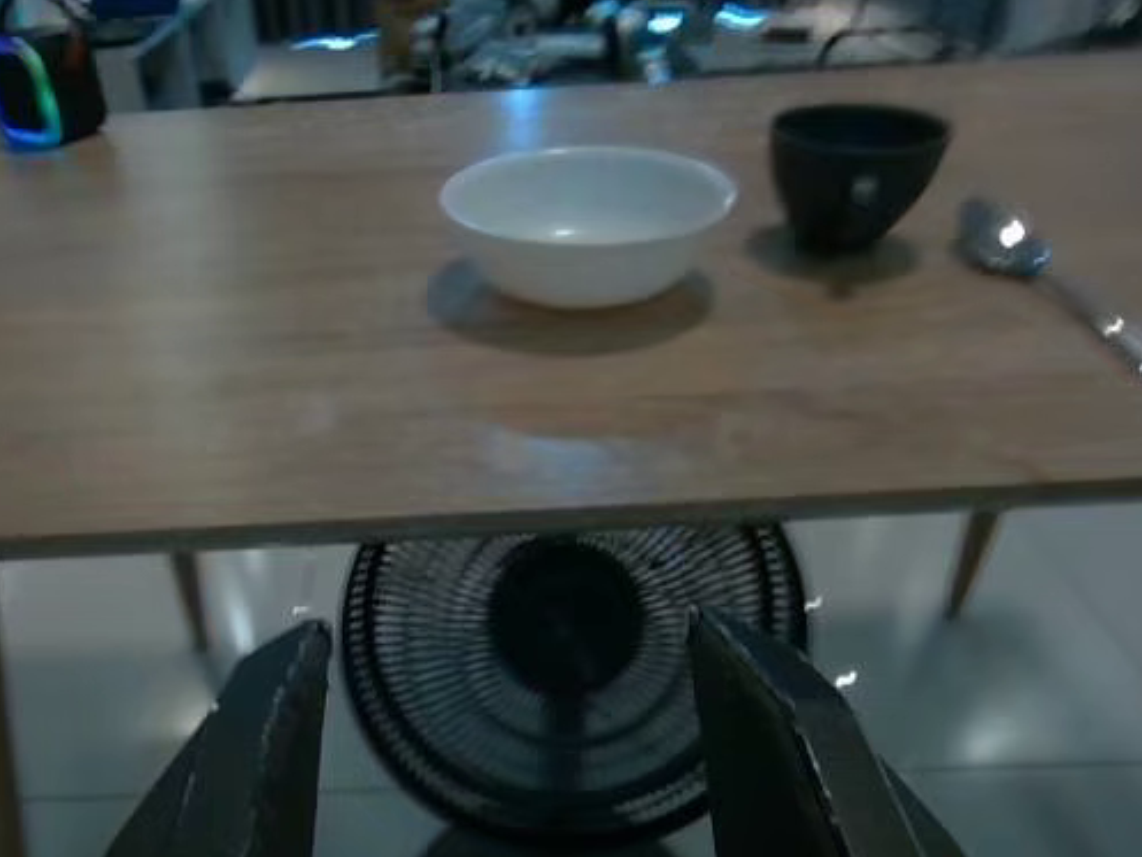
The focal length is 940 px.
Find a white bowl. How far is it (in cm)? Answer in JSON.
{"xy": [573, 224], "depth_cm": 55.1}
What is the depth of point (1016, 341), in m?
0.469
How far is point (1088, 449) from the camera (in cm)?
39.4
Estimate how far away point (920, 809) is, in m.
0.076
